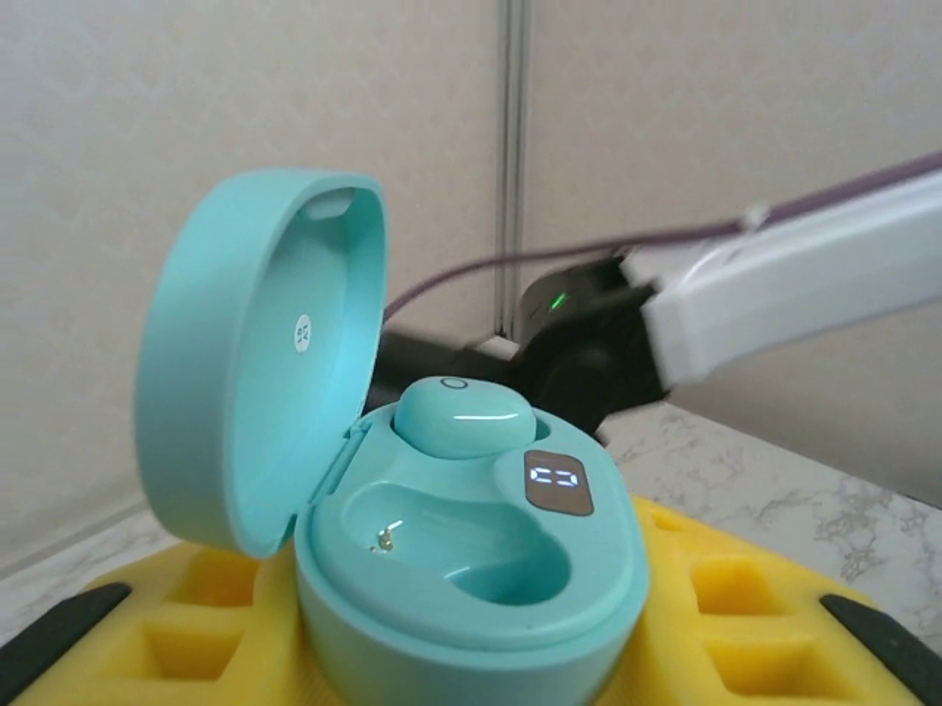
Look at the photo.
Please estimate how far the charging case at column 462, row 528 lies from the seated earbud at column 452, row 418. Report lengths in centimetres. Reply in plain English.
1.6 centimeters or so.
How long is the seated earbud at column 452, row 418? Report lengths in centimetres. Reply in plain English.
I'd put the seated earbud at column 452, row 418 at 2.0 centimeters.
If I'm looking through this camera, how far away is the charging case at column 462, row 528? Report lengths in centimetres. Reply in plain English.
It's 6.7 centimeters away.
